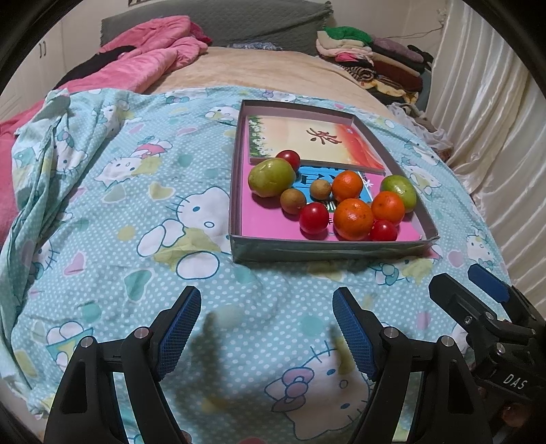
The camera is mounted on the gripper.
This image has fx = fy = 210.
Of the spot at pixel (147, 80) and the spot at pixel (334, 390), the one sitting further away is the spot at pixel (147, 80).
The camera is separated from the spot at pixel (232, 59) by seventy-eight centimetres.
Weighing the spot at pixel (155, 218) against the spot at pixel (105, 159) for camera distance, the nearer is the spot at pixel (155, 218).
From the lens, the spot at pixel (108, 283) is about fourteen centimetres away.
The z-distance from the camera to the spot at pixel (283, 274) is eighteen centimetres.
